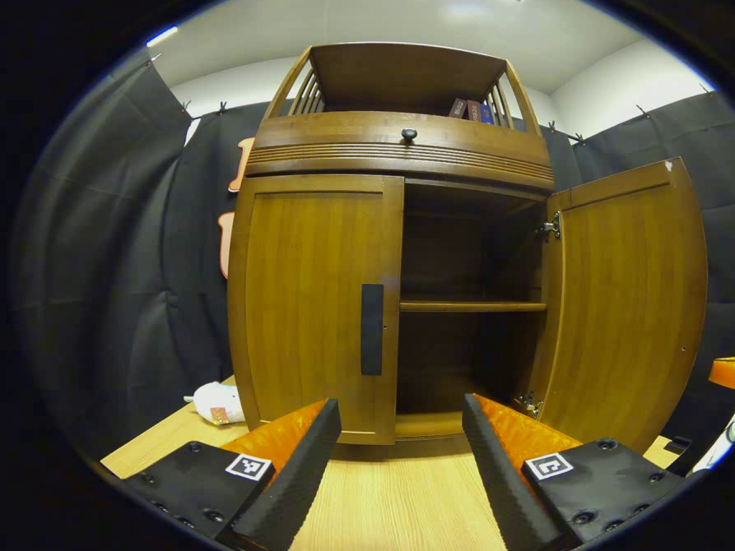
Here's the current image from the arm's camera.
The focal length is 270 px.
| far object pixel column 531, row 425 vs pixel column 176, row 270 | pixel column 176, row 270 |
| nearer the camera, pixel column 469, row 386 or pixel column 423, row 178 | pixel column 423, row 178 |
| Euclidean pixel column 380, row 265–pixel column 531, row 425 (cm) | 32.6 |
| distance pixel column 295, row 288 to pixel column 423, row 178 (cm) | 28.4 |
